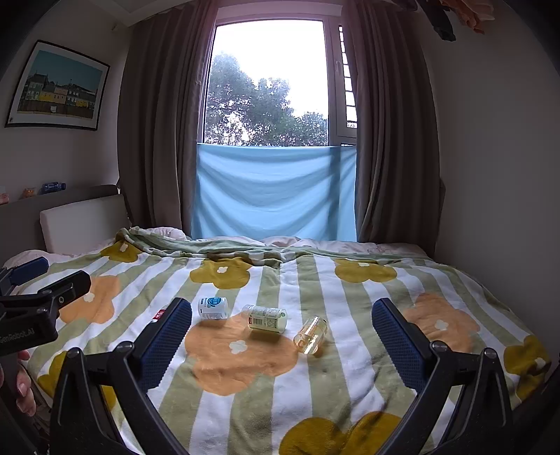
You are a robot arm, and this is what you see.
Prompt: Depth reading at the spot at pixel (229, 181)?
(1) 1.348 m
(2) 0.696 m
Response: (1)

Prompt: Depth reading at the spot at pixel (348, 164)?
(1) 1.309 m
(2) 2.304 m
Response: (1)

Prompt: Depth reading at the flowered blanket at (315, 385)?
(1) 0.167 m
(2) 0.240 m
(3) 0.345 m
Response: (3)

Prompt: Depth reading at the green-labelled bottle at (266, 318)?
(1) 0.268 m
(2) 0.497 m
Response: (2)

Prompt: Depth reading at the spot at pixel (194, 246)?
(1) 0.982 m
(2) 1.567 m
(3) 0.615 m
(4) 2.500 m
Response: (1)

Prompt: Depth reading at the spot at pixel (394, 234)?
(1) 2.622 m
(2) 1.236 m
(3) 5.561 m
(4) 11.794 m
Response: (2)

